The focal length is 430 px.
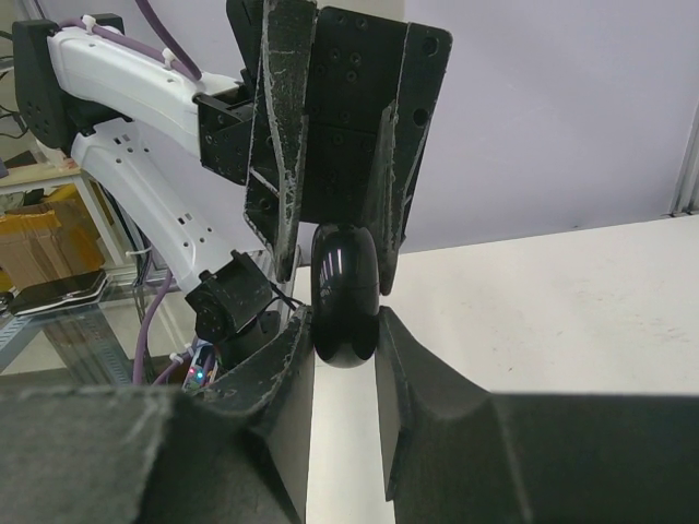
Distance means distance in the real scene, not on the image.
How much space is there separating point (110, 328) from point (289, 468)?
824mm

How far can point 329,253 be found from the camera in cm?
12.5

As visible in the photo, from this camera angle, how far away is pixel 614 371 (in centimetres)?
45.9

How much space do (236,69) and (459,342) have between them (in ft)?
1.716

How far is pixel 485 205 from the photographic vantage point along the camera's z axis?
2.580ft

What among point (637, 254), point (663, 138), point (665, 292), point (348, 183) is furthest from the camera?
point (663, 138)

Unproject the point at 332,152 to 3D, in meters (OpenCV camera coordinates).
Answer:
(-0.009, -0.056, 0.211)

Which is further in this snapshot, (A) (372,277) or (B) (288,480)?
(A) (372,277)

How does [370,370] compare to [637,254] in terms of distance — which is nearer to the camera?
[370,370]

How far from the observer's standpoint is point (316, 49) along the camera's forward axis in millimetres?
192

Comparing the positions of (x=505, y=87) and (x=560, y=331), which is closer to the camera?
(x=560, y=331)

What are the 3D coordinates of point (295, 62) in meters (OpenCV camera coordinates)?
(-0.023, -0.084, 0.175)

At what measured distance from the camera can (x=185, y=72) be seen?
0.351m

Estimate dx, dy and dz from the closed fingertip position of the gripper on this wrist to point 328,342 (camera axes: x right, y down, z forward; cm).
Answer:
(-0.5, 0.5, -2.6)

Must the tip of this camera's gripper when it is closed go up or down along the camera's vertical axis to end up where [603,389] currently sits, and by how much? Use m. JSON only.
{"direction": "down", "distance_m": 0.113}

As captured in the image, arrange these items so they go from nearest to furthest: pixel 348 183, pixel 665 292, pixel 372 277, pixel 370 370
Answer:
pixel 372 277 → pixel 348 183 → pixel 370 370 → pixel 665 292

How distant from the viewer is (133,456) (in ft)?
0.102

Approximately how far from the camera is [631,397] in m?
0.035

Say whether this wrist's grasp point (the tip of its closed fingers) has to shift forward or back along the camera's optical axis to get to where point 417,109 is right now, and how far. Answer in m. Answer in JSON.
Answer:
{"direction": "forward", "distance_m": 0.035}

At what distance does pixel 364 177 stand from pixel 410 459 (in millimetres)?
164

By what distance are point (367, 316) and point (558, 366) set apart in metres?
0.434

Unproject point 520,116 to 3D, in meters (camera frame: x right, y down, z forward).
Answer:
(0.281, -0.247, 0.701)

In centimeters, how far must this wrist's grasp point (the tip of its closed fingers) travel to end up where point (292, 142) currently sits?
7.1

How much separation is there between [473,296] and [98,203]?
2.131 feet

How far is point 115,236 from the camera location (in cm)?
78.8

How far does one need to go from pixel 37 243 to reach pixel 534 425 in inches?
36.85

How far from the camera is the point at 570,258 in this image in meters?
0.654
